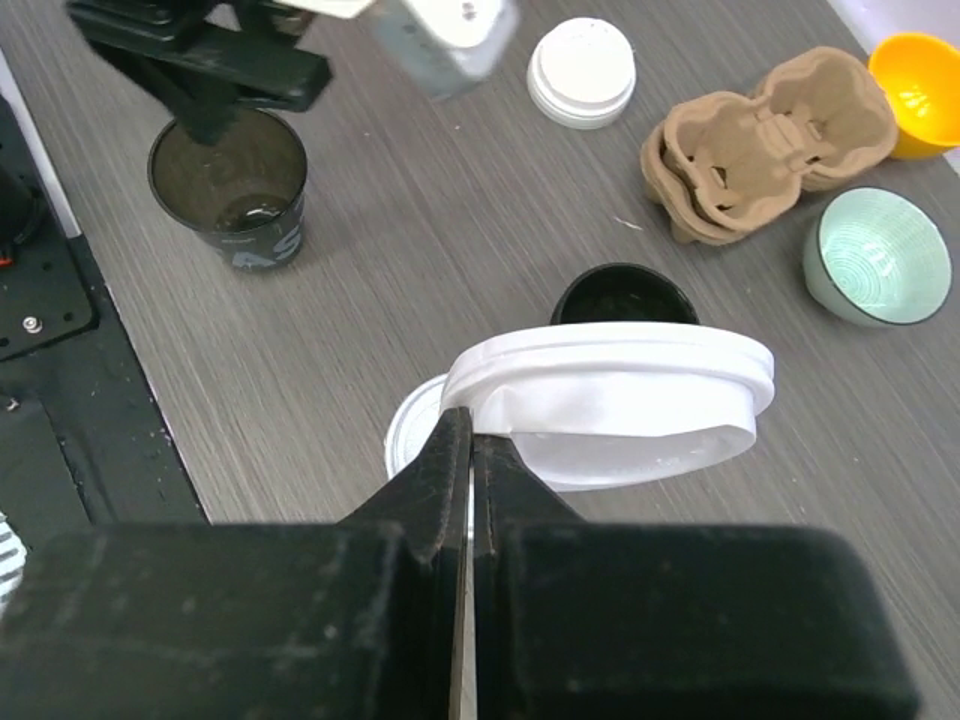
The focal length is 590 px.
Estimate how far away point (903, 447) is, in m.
0.460
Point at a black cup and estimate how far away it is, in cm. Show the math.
Pixel: (618, 291)
Opposite edges: (564, 294), (682, 293)
Size in the image = √((682 - 564)² + (294 - 293)²) = 118 px
Physical size ≈ 7.1 cm
Depth = focal length · physical size / size in the image = 590 · 7.1 / 118 = 35.5 cm
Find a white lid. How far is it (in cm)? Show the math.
Pixel: (581, 74)
Opposite edges: (528, 73), (635, 73)
Size in the image = 635 - 528 = 107 px
Physical size ≈ 8.7 cm
Depth = focal length · physical size / size in the image = 590 · 8.7 / 107 = 48.0 cm
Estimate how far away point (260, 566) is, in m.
0.033
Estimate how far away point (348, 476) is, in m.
0.393
